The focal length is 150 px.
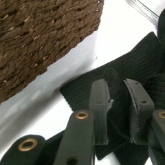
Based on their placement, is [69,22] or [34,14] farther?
[69,22]

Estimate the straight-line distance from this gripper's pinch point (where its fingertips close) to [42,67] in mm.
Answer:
69

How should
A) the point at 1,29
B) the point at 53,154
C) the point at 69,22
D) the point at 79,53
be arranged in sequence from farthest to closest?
the point at 79,53 > the point at 69,22 > the point at 1,29 > the point at 53,154

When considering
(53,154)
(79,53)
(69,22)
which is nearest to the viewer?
(53,154)

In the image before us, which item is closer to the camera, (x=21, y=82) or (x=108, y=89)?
(x=108, y=89)

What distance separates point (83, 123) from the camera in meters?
0.07

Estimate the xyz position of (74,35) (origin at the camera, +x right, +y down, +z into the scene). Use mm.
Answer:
(-7, -45, 145)

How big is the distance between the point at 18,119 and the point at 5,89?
31 millimetres

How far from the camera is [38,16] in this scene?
0.10 m

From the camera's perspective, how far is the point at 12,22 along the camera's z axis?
0.09 metres

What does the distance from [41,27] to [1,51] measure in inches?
1.22

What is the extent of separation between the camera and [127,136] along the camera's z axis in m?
0.09

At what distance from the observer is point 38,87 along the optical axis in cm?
14.8

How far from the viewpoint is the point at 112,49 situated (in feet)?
0.55

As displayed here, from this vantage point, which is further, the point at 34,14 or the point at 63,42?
the point at 63,42

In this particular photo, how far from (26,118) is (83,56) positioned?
81 millimetres

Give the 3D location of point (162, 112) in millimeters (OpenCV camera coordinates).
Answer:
(39, 15, 69)

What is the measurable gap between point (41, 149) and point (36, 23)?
79mm

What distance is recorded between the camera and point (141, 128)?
73 millimetres

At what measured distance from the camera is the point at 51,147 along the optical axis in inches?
2.45

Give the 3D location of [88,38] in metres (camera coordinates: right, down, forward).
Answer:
(0.008, -0.049, 0.169)

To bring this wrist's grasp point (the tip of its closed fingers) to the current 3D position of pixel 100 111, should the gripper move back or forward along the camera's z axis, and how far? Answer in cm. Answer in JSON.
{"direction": "back", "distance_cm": 3.7}

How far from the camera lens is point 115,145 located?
96 millimetres

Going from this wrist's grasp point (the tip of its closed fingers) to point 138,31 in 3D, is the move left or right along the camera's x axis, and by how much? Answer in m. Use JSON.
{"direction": "right", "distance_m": 0.045}

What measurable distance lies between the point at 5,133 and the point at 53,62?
0.07 m

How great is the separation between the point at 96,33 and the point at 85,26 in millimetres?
28

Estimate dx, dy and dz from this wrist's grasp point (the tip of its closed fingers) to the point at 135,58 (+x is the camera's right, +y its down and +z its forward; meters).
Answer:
(0.030, -0.032, 0.034)
